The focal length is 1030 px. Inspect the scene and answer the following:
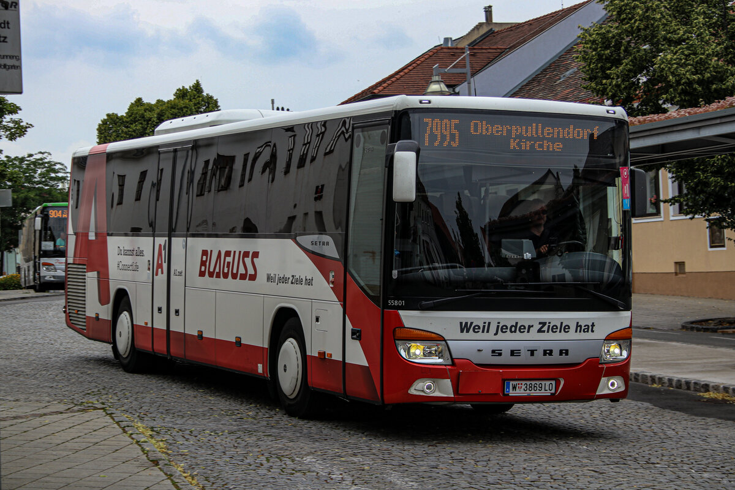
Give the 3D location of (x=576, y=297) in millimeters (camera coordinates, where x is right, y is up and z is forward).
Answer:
(1834, -465, 9000)

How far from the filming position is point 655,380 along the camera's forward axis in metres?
13.7

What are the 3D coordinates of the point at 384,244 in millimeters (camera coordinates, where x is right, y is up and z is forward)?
(144, 3, 8797)

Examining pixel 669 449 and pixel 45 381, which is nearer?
pixel 669 449

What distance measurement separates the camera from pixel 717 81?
2434 centimetres

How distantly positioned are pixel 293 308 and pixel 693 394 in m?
5.42

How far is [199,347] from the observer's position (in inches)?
496

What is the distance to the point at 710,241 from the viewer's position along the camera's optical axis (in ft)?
106

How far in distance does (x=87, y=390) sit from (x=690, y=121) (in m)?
10.2

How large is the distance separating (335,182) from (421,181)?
131 centimetres

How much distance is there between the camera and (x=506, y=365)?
28.8 ft

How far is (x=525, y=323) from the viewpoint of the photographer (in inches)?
348

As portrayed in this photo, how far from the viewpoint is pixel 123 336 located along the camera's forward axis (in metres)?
15.0

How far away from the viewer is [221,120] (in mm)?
13477

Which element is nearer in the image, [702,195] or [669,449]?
[669,449]

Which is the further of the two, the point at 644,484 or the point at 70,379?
the point at 70,379

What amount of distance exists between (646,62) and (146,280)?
52.1 feet

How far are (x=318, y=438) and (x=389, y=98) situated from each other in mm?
3082

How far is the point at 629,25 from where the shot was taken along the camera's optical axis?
25.5 meters

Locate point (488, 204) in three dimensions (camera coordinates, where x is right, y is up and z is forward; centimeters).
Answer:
(104, 34, 878)

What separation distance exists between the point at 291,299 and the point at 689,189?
582 inches

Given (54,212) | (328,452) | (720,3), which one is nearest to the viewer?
(328,452)

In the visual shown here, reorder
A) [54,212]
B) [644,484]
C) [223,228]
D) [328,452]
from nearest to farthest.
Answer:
[644,484]
[328,452]
[223,228]
[54,212]
